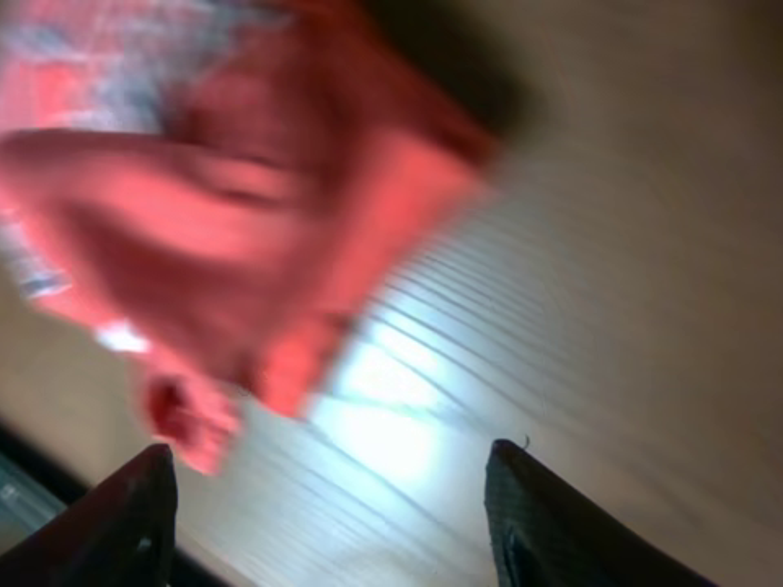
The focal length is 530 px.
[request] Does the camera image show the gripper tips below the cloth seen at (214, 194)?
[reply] Yes
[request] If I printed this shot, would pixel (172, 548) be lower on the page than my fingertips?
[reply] Yes
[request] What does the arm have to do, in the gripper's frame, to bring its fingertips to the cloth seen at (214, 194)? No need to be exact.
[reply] Left by 30 millimetres, up by 37 millimetres, forward by 63 millimetres
